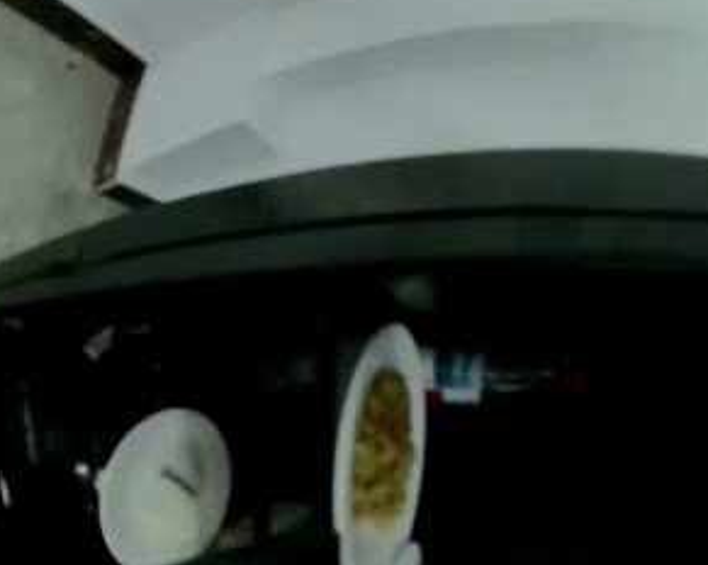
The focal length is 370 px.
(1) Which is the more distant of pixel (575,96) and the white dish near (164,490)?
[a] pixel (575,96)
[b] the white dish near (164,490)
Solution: a
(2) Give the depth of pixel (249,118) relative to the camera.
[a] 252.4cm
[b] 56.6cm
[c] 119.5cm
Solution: b
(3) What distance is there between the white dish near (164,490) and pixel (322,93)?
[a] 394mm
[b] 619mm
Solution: b
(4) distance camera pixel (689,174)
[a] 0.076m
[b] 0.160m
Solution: a
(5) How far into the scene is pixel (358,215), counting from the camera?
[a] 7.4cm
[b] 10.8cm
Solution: b
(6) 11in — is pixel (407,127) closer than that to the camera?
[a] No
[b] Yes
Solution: a
